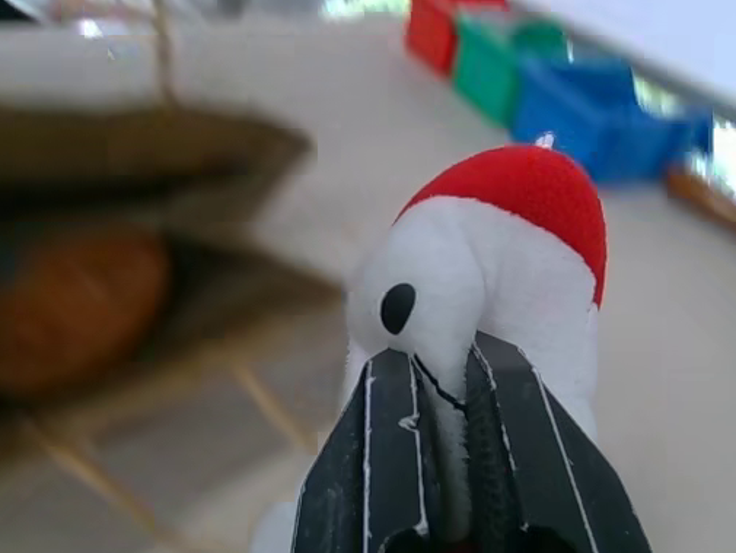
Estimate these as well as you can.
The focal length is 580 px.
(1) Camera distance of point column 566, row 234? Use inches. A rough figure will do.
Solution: Approximately 5 inches
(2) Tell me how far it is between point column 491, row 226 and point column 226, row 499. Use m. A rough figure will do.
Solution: Approximately 0.19 meters
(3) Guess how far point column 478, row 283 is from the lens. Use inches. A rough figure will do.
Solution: Approximately 4 inches
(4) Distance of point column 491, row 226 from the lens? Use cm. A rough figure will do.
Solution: Approximately 11 centimeters
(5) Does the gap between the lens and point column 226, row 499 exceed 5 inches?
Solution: Yep
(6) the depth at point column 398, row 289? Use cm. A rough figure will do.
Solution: Approximately 10 centimeters
